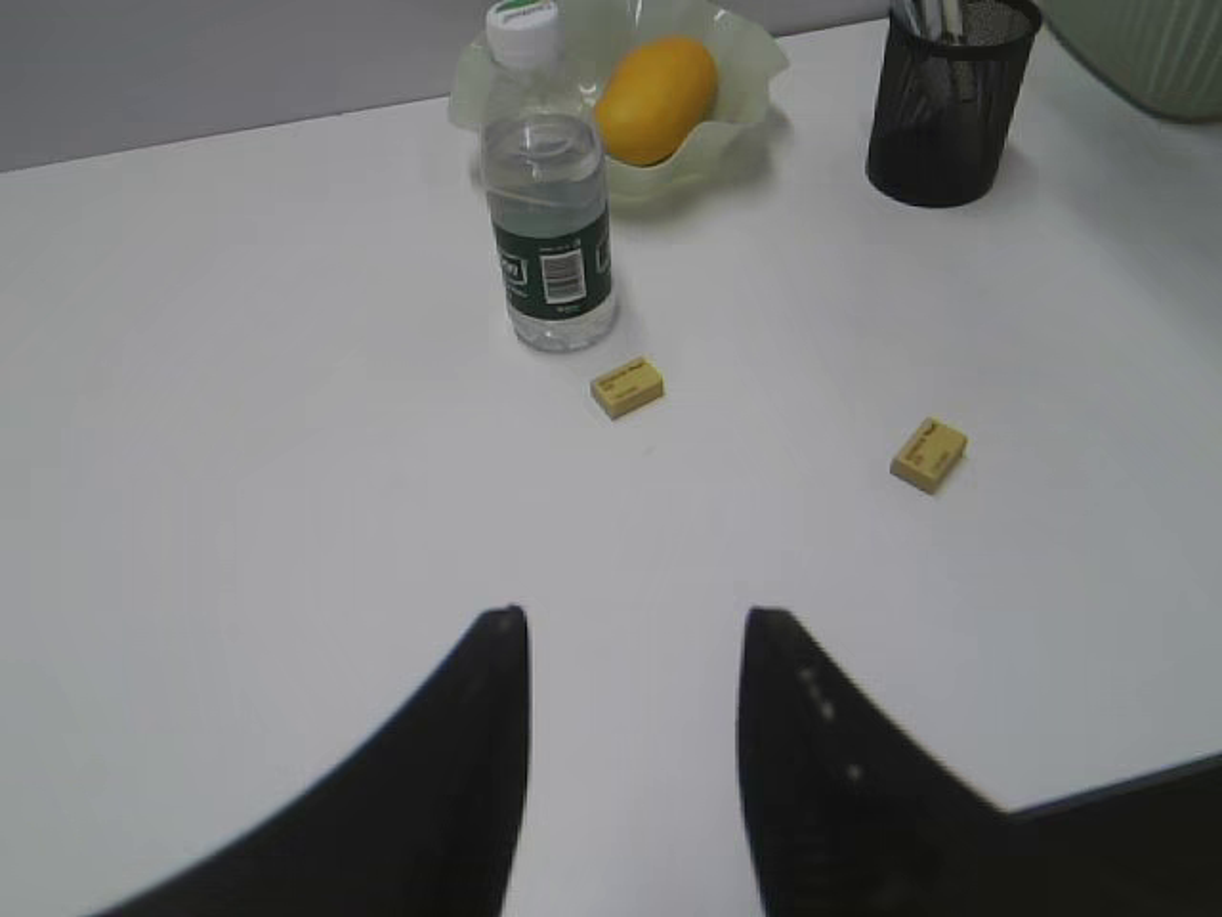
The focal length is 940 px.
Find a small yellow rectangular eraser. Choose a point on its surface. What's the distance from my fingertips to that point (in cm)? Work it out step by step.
Where the fingertips would meet: at (629, 676), depth ≈ 12.0 cm
Small yellow rectangular eraser: at (936, 447), depth ≈ 43.1 cm
Ahead = object depth − fingertip depth = 43.1 − 12.0 = 31.1 cm
Right of the fingertips ≈ 14.6 cm
Down from the fingertips ≈ -2.3 cm
Distance = √(ahead² + right² + down²) = √(31.1² + 14.6² + (-2.3)²) = 34.4 cm
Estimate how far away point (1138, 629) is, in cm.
37.7
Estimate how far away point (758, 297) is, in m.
0.524
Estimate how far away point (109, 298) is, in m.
0.555
